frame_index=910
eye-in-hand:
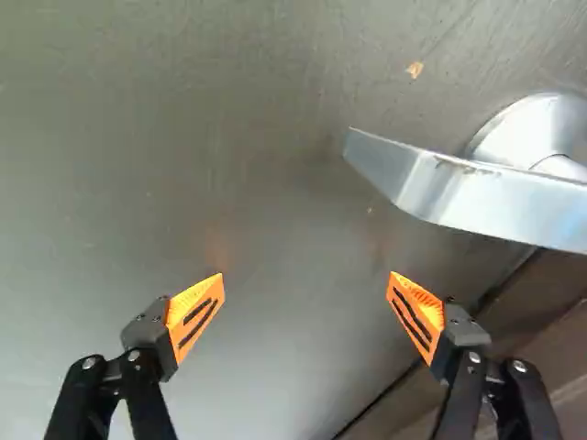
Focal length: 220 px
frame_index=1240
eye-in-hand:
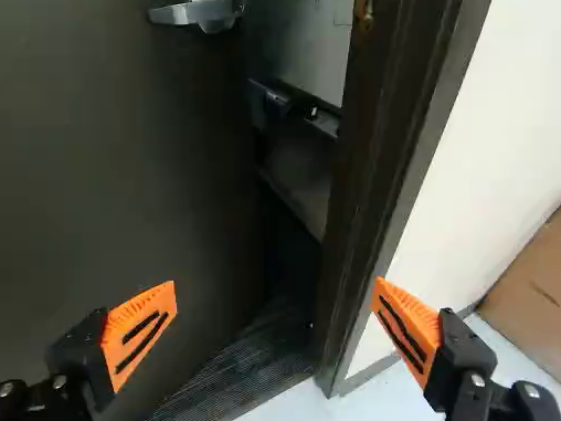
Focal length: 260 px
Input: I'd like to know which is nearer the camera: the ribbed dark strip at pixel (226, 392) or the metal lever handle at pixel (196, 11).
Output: The metal lever handle is closer to the camera.
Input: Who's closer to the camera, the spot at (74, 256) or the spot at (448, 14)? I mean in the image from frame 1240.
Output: Pretty sure it's the spot at (448, 14).
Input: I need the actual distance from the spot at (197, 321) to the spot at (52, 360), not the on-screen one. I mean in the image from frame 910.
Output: ~7.0 inches
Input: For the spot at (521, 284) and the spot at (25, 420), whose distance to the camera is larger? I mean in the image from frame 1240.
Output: The spot at (521, 284) is further away.
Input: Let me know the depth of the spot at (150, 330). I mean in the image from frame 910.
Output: Looks like 4.3 inches.
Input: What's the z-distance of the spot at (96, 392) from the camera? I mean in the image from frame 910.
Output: I'd estimate 3.7 inches.
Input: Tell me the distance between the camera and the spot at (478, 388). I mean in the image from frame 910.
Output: Its depth is about 3.6 inches.
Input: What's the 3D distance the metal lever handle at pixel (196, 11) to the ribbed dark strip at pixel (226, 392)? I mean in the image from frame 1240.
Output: Approximately 38.9 inches.
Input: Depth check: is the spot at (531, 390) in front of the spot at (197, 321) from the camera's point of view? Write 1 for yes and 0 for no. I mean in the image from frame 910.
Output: 1
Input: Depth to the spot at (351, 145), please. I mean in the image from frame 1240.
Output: Approximately 14.8 inches.
